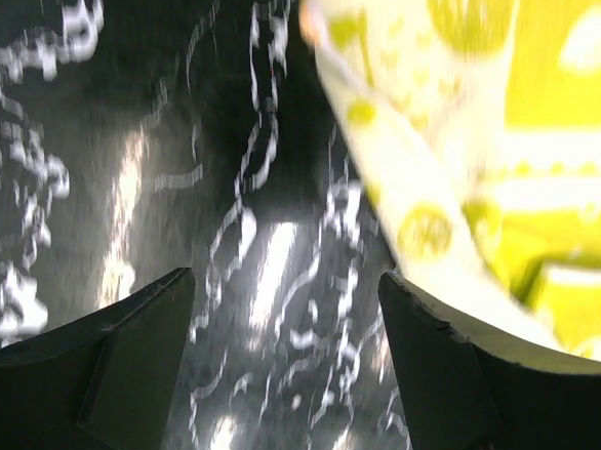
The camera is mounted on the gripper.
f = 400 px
### For the log: distance between the yellow towel at pixel (475, 134) and the spot at (293, 106)? Give it in centimetres.
9.9 cm

### What depth does the camera see the yellow towel at pixel (475, 134) at? Give it in centimetres.
21.7 cm

### the depth at the spot at (462, 2)? Give it in centimetres.
19.9 cm

### does the spot at (265, 141) exceed 50 cm in distance from the camera
Return a boolean.
false

### From where this photo was taken, how far away is the spot at (431, 304)? Give it in centimetres.
11.1 cm

### Estimate the camera's range to the spot at (317, 419). Give it in centimetres.
26.7 cm

### From this vantage point, how far off is the spot at (205, 227)? Give it in centimetres.
21.7 cm

